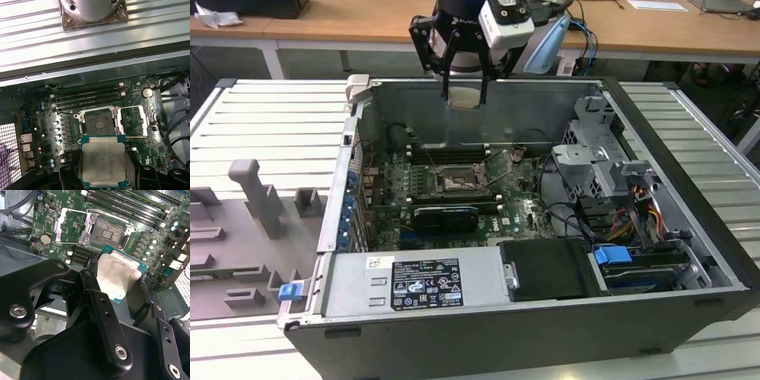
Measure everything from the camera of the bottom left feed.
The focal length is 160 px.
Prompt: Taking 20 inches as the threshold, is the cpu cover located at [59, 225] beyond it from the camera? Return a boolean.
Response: False

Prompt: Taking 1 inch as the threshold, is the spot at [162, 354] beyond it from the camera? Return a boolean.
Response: True

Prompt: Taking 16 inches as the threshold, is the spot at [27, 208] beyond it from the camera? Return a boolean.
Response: False

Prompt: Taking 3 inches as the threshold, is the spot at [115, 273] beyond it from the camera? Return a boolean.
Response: True

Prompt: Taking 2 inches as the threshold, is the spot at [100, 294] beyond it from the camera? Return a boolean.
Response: True

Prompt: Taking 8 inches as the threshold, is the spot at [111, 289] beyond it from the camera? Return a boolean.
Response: False

